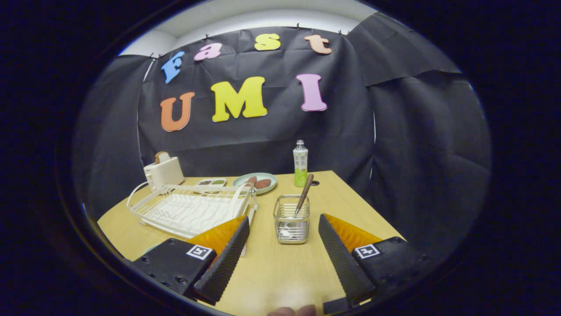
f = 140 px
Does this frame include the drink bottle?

Yes.

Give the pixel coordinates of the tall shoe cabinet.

No tall shoe cabinet visible.

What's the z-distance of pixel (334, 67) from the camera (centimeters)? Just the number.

71.2

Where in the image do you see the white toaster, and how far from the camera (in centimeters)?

(164, 172), 48.3 centimeters

